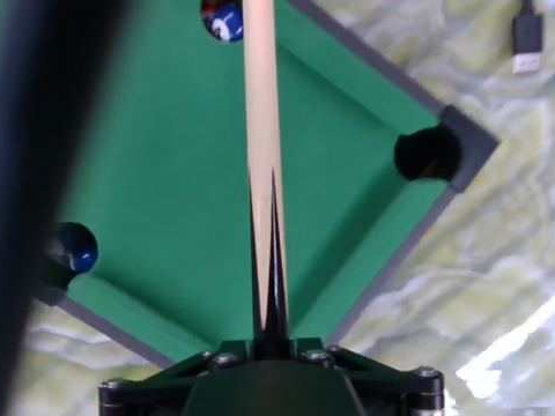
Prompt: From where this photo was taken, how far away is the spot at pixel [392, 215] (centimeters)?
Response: Around 31.5 centimeters

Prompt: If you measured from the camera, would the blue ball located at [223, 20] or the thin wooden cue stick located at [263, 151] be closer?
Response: The thin wooden cue stick

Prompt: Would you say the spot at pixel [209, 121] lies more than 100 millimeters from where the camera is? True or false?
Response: True

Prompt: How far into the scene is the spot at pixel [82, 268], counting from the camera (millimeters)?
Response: Around 328 millimeters

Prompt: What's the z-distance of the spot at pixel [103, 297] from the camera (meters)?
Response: Around 0.308 meters

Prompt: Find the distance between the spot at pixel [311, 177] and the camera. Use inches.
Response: Around 12.6 inches

